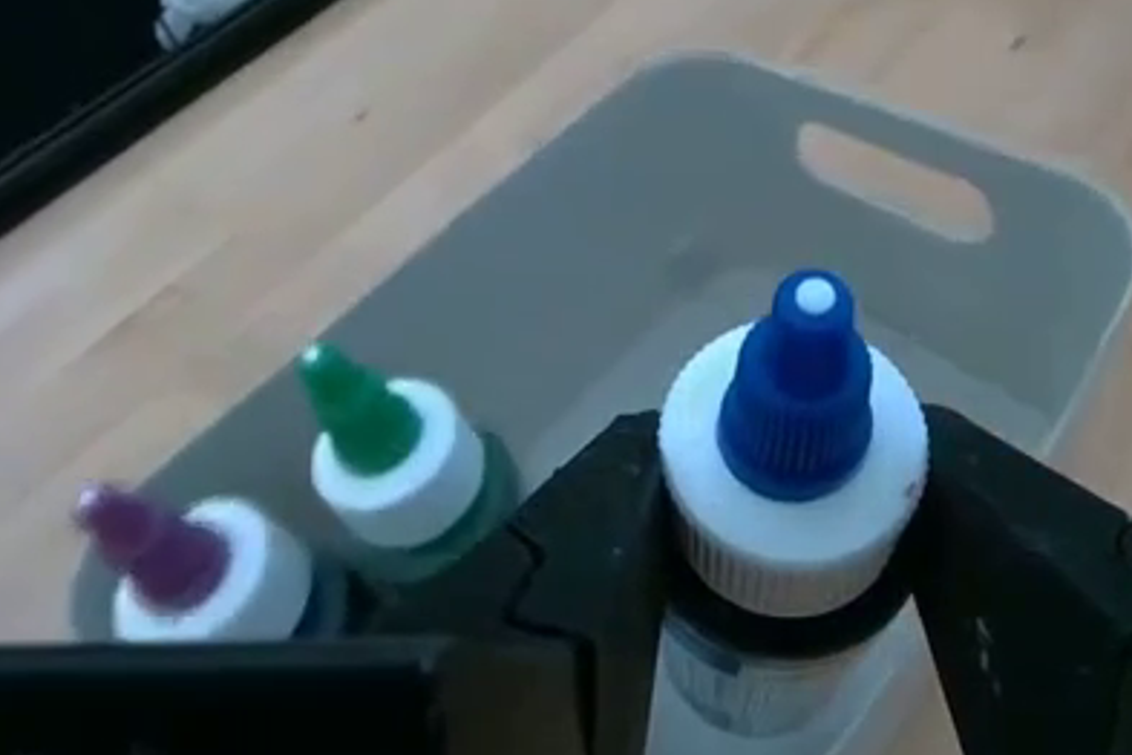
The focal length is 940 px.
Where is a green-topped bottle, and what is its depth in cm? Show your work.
Location: (378, 448)
Edge pixels: (315, 492), (459, 412)
Apparent size = sqrt((459 - 315)^2 + (492 - 412)^2) = 165 px
Physical size: about 2.7 cm
Distance = focal length * physical size / apparent size = 940 * 2.7 / 165 = 15.4 cm
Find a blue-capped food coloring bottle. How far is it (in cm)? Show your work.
Location: (793, 433)
Edge pixels: (676, 505), (918, 502)
Apparent size = sqrt((918 - 676)^2 + (505 - 502)^2) = 242 px
Physical size: about 2.2 cm
Distance = focal length * physical size / apparent size = 940 * 2.2 / 242 = 8.5 cm
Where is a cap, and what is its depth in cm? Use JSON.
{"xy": [782, 563], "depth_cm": 8.4}
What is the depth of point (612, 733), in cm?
7.1
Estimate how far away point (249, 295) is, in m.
0.351
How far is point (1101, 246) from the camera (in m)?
0.187
